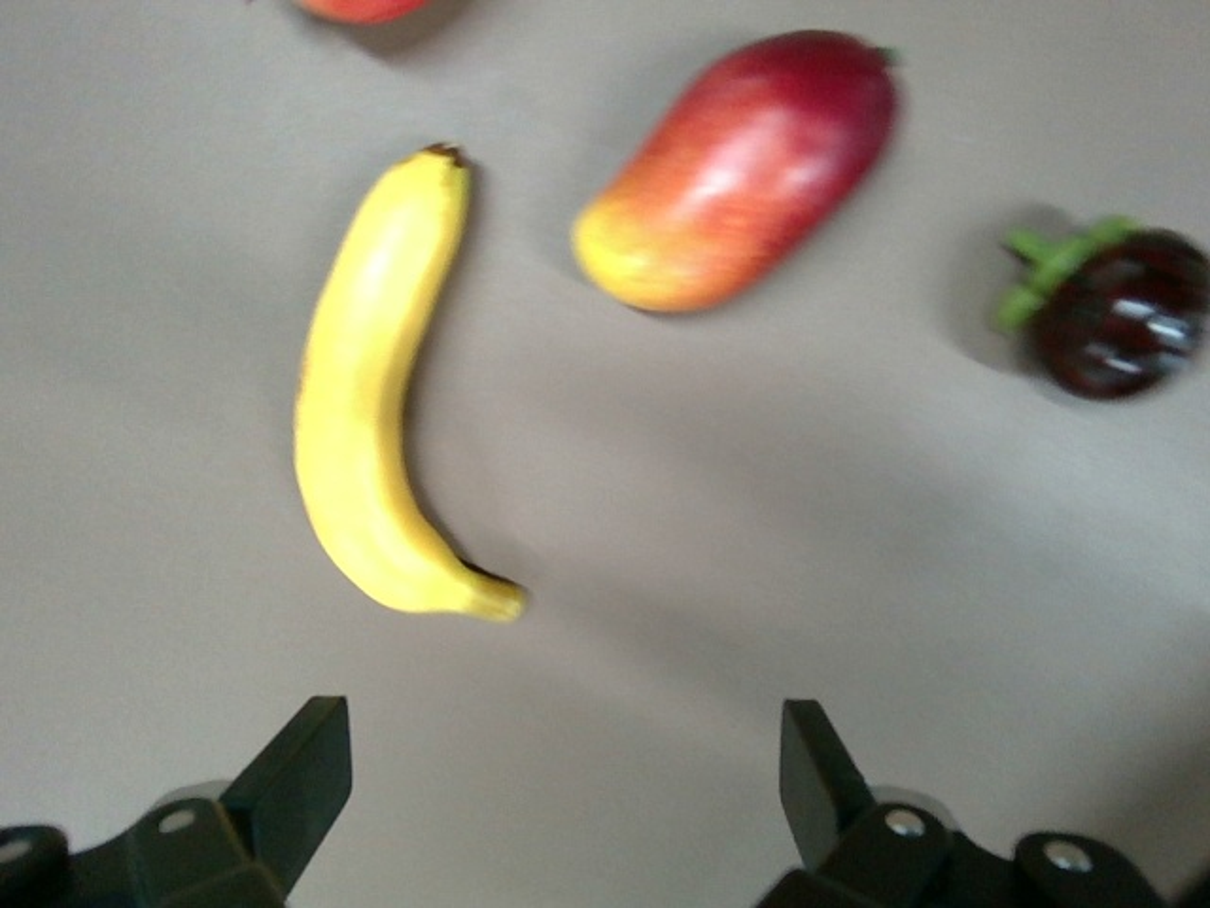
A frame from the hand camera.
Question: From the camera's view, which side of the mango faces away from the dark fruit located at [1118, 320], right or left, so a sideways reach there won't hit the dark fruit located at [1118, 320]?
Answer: Left.

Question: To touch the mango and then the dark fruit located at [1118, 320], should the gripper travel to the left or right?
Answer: Right.

